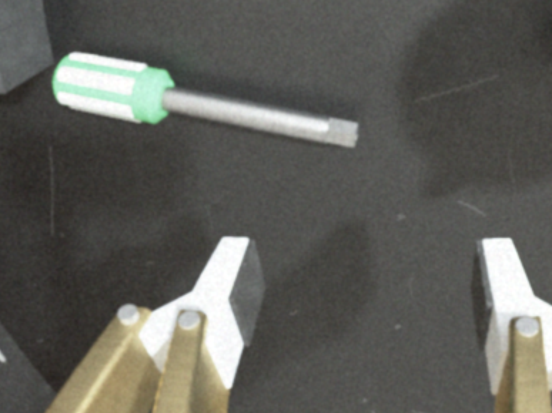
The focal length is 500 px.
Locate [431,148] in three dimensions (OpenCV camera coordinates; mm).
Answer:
(56, -21, 174)

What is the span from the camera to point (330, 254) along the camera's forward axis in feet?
0.702

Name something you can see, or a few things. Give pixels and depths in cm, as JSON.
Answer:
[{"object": "screwdriver", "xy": [159, 97], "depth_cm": 17.2}]

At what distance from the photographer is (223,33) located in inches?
6.67

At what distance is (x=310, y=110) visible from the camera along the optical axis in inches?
7.00

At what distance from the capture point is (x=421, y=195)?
0.186 metres

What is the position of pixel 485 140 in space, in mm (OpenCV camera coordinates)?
(75, -23, 167)

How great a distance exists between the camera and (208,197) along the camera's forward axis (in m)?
0.212

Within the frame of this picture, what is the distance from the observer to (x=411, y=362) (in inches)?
9.63

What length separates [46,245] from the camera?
263 mm

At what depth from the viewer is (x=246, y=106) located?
6.66 inches
